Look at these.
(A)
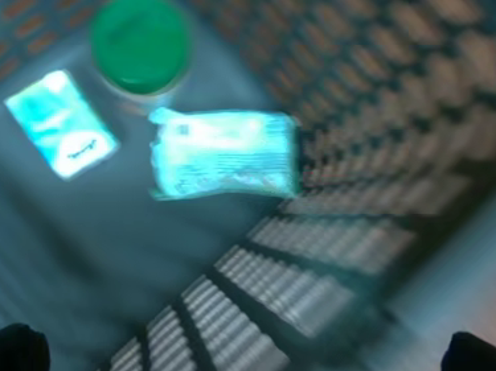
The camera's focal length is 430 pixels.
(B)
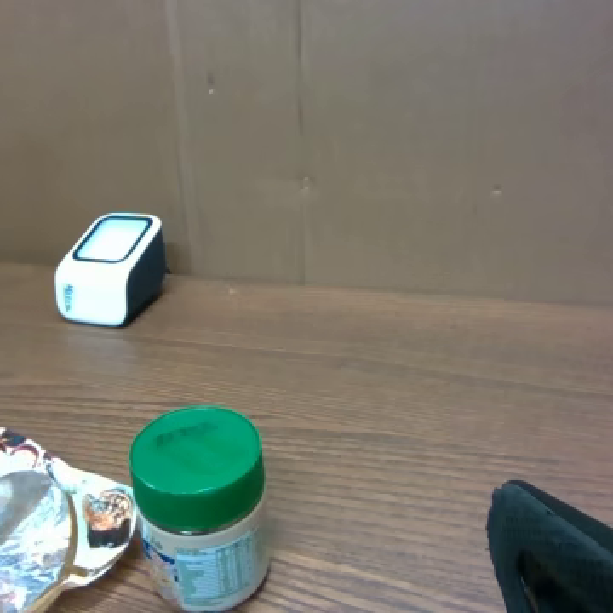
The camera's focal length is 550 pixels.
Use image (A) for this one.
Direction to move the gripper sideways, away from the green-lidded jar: right.
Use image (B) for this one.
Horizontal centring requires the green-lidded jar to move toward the right.
